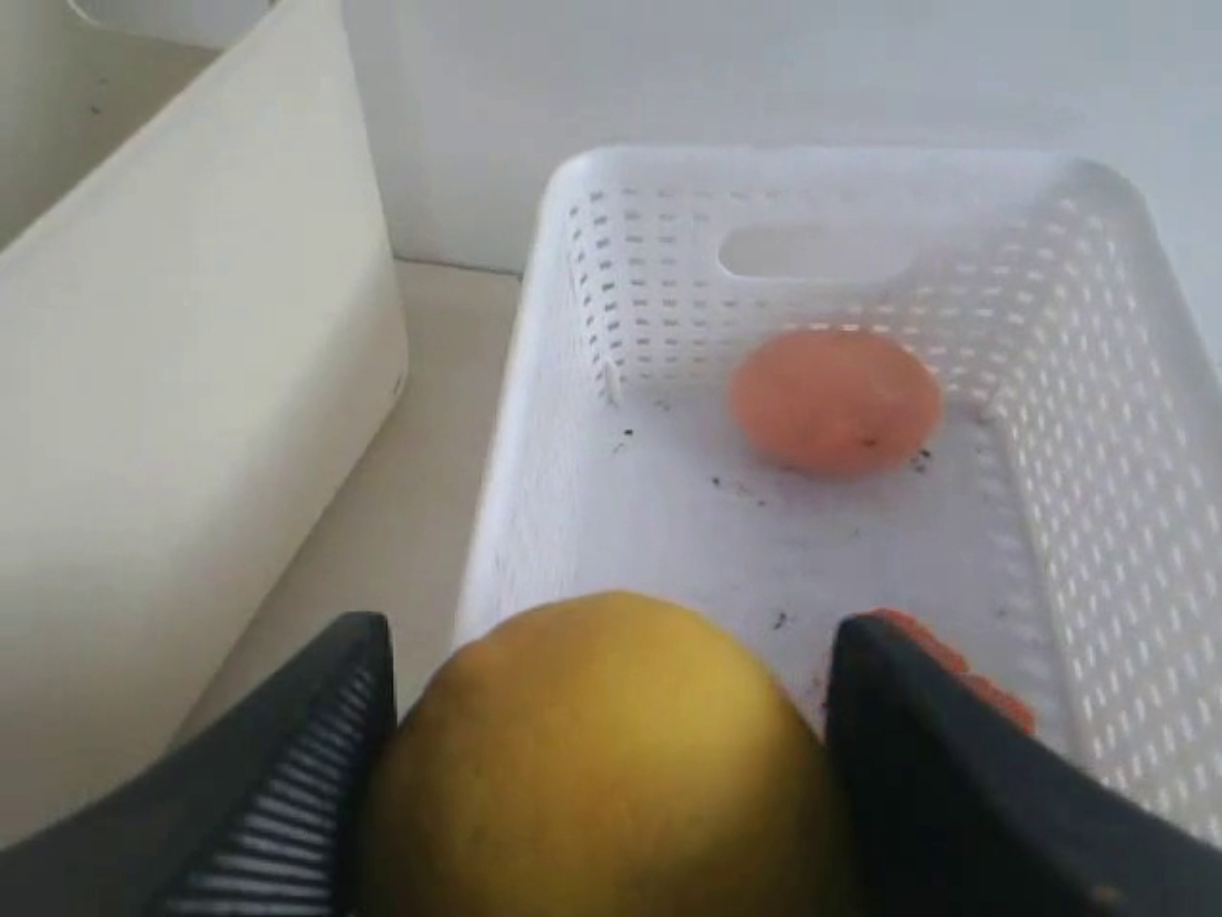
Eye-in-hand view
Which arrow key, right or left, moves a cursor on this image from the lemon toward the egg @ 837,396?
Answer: right
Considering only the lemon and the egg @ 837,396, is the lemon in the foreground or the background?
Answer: the foreground
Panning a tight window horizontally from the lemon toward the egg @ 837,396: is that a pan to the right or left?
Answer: right
